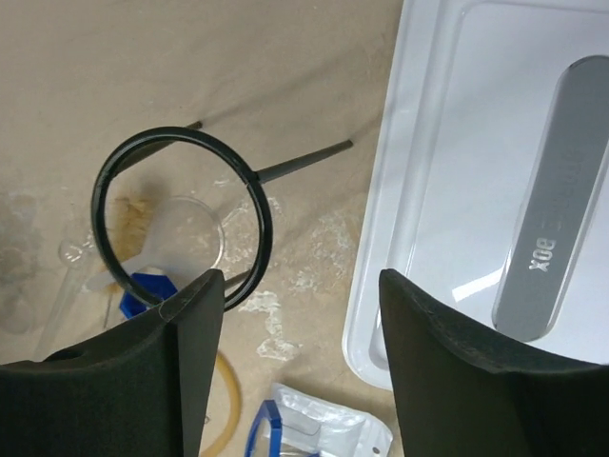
Q1. Which one is more in the foreground, pixel (x=347, y=26) or pixel (x=81, y=57)? Reply in plain English.
A1. Between pixel (x=347, y=26) and pixel (x=81, y=57), the one closer to the camera is pixel (x=347, y=26).

Q2. Which one is more in the foreground, pixel (x=190, y=77) or pixel (x=52, y=216)? Reply in plain English.
A2. Between pixel (x=190, y=77) and pixel (x=52, y=216), the one closer to the camera is pixel (x=190, y=77).

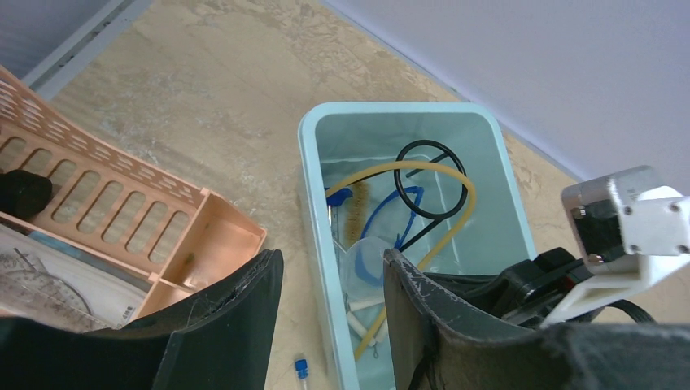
Q3. Which one is more in the foreground, pixel (x=430, y=209) or pixel (x=665, y=242)? Reply in plain English.
A3. Between pixel (x=430, y=209) and pixel (x=665, y=242), the one closer to the camera is pixel (x=665, y=242).

Q4. Which one is more in the foreground, pixel (x=657, y=145) or pixel (x=348, y=115)? Reply in plain English.
A4. Between pixel (x=657, y=145) and pixel (x=348, y=115), the one closer to the camera is pixel (x=348, y=115).

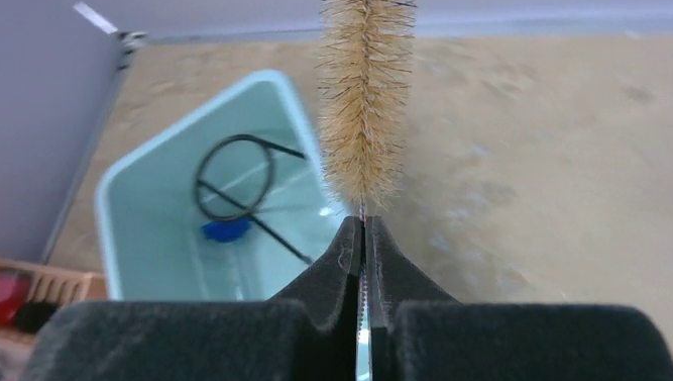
Q5. Which one is more in the foreground, pixel (x=619, y=192) or pixel (x=352, y=56)? Reply in plain English.
A5. Between pixel (x=619, y=192) and pixel (x=352, y=56), the one closer to the camera is pixel (x=352, y=56).

Q6. Which one is more in the foreground, pixel (x=664, y=0) or pixel (x=4, y=110)? Reply in plain English.
A6. Between pixel (x=664, y=0) and pixel (x=4, y=110), the one closer to the camera is pixel (x=664, y=0).

